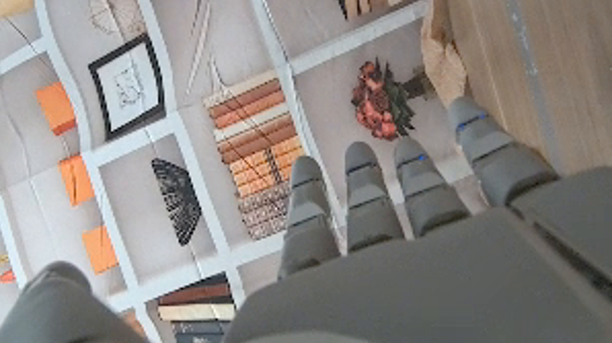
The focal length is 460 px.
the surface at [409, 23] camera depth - 21.6 inches.
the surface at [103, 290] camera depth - 25.5 inches.
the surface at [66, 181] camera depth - 25.2 inches.
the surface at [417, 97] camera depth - 22.0 inches.
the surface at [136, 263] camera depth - 25.0 inches.
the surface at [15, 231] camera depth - 26.1 inches.
